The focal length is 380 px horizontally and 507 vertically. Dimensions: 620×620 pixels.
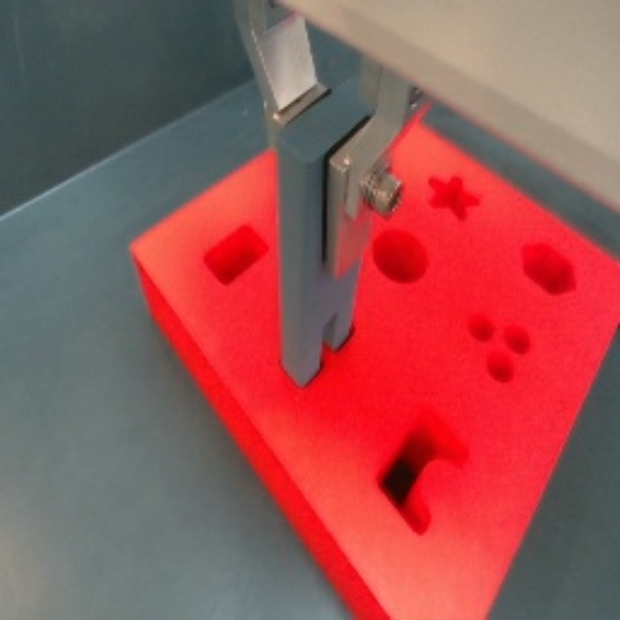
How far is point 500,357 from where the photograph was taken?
0.672ft

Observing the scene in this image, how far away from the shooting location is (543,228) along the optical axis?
25.4cm

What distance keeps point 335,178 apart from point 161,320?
0.17m

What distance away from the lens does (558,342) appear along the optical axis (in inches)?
8.22

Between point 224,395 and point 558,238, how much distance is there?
230mm

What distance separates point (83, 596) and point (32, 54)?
0.967ft

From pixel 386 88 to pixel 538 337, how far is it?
0.16 m

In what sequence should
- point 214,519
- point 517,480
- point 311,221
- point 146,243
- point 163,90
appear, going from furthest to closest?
point 163,90, point 146,243, point 214,519, point 517,480, point 311,221

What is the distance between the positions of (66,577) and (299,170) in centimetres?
19.1

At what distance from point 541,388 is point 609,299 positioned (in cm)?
7.8

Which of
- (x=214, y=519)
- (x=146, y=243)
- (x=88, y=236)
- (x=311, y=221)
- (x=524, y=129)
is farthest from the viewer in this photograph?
(x=88, y=236)

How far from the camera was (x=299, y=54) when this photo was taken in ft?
0.42

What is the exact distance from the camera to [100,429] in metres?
0.23

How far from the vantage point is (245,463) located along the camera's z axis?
0.22m

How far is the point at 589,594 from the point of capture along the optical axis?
194 millimetres

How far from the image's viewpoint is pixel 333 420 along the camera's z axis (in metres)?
0.18

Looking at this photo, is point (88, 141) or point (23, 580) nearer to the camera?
point (23, 580)

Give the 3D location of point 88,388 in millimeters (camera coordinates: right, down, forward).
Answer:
(-136, 38, 238)

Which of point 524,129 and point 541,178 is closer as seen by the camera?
point 524,129

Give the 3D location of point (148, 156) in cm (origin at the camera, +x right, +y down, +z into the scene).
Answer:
(-14.7, -11.0, 35.7)

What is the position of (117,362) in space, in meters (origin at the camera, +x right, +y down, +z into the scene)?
(-0.122, 0.026, 0.248)

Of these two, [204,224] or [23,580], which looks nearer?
[23,580]

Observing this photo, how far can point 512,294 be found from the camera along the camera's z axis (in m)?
0.23
